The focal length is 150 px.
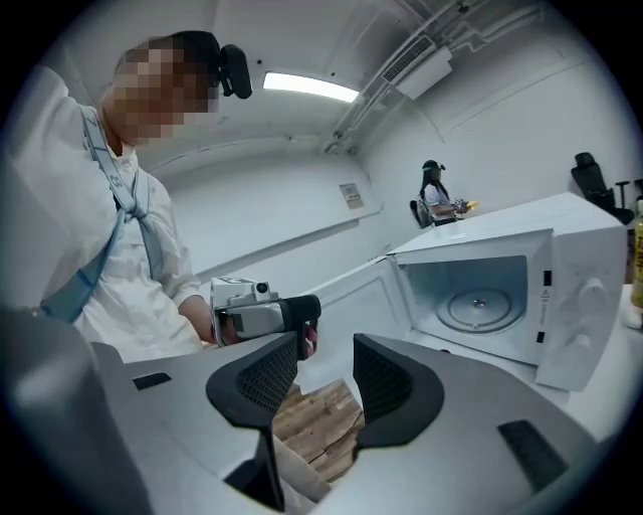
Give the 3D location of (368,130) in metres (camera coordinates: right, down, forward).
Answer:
(0.922, -2.612, 2.495)

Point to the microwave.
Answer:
(576,292)

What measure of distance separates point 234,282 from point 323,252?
7.698 feet

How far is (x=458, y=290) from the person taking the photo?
1.283 feet

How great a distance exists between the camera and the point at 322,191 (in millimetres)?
2622

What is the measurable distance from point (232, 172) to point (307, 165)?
1328 millimetres

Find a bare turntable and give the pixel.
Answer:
(480, 308)

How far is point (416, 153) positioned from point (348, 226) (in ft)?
5.99

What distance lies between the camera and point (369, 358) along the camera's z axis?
8.1cm

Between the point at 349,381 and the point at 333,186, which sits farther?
the point at 333,186

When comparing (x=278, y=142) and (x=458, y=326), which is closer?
(x=458, y=326)

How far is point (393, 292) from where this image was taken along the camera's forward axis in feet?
1.24

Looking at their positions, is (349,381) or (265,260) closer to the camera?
(349,381)

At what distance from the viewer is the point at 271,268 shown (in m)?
2.19

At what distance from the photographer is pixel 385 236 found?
3.19 m

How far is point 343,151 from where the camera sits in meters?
2.93

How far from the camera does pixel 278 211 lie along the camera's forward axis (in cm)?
226.1

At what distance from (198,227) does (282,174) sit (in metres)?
1.57

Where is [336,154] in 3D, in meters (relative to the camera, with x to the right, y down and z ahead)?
(0.279, -2.218, 2.873)
